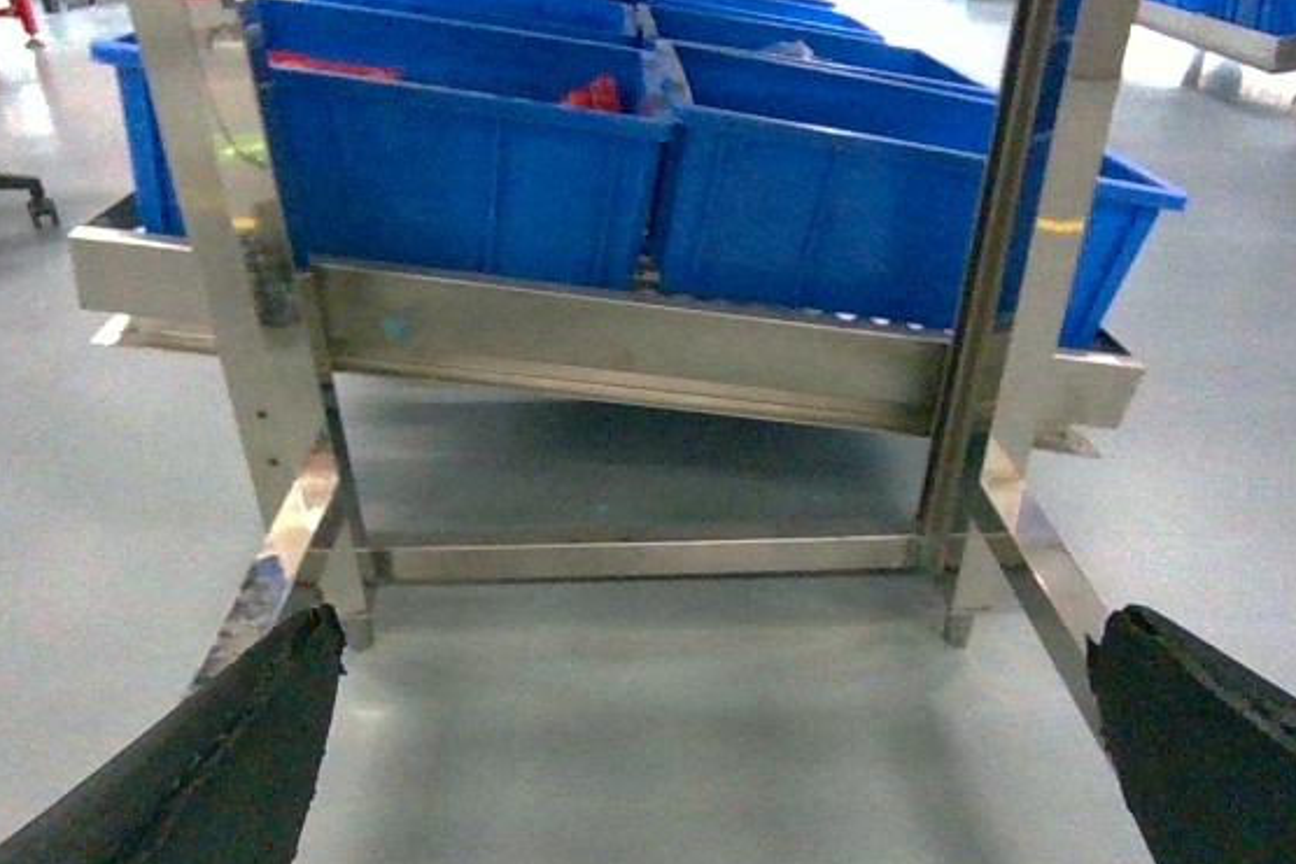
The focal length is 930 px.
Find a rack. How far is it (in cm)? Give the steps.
Pixel: (989, 390)
Endpoints: (101, 221), (1071, 281)
Span in pixels = √((1071 - 101)² + (281 - 221)²) = 972 px
True span ≈ 81.8 cm
Depth = focal length · true span / span in pixels = 930 · 81.8 / 972 = 78.3 cm
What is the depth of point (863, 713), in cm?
82.6
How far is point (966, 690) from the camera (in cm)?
84.8
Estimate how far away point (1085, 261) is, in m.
0.86
